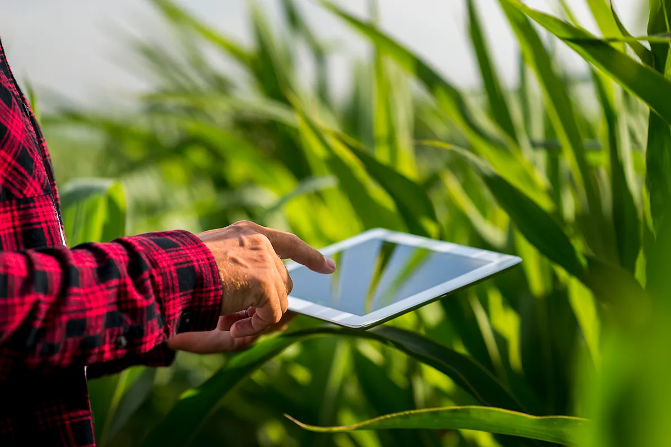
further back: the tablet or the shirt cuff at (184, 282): The tablet.
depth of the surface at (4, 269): 72.7 centimetres.
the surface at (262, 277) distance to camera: 82.8 centimetres.
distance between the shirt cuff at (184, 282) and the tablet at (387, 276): 28.6 centimetres.
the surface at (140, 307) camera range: 77.5 centimetres.
